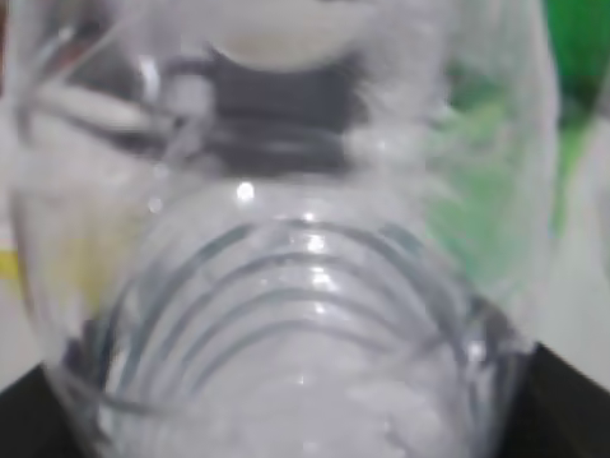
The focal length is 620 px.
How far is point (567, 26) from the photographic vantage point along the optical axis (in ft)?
0.651

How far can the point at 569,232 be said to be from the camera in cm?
30.3

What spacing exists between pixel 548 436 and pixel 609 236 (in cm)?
23.1

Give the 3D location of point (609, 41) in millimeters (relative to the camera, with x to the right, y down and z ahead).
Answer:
(102, -63, 208)

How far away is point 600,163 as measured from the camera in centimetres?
33.5

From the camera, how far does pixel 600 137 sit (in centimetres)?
35.2

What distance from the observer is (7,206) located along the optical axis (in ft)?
0.821

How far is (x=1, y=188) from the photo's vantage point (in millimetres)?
257

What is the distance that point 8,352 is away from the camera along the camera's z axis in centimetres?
27.8

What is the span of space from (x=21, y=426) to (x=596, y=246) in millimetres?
277

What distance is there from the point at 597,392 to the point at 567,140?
0.176 meters

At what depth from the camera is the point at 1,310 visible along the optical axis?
294mm

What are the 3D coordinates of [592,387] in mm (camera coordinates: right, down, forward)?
(37, 20, 83)

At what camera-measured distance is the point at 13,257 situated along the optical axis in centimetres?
22.4

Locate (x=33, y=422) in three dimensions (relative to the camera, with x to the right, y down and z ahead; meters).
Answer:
(-0.032, 0.023, 0.075)

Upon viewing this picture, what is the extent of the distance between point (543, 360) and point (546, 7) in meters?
0.144
